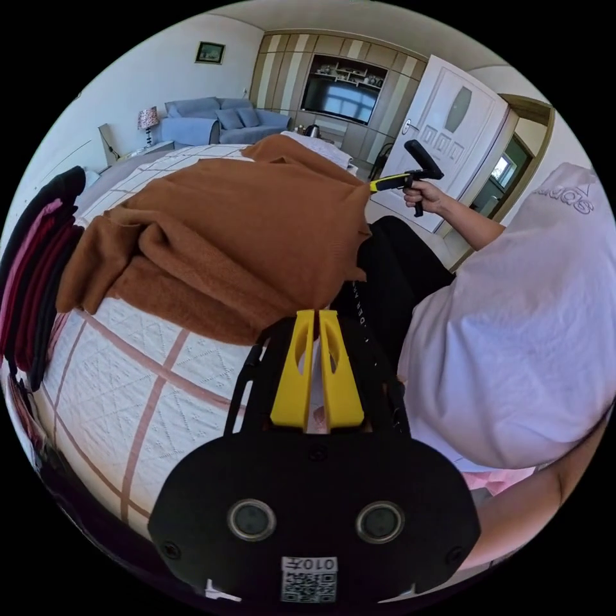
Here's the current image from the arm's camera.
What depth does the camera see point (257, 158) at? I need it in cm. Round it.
It's about 53 cm away.

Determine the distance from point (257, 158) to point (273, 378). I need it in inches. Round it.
About 32 in, straight-line.

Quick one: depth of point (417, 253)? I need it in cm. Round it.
Maybe 47 cm.

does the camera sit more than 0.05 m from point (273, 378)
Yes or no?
Yes

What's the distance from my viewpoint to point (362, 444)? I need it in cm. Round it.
That's 5 cm.

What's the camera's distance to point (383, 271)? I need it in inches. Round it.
Looks like 17 in.

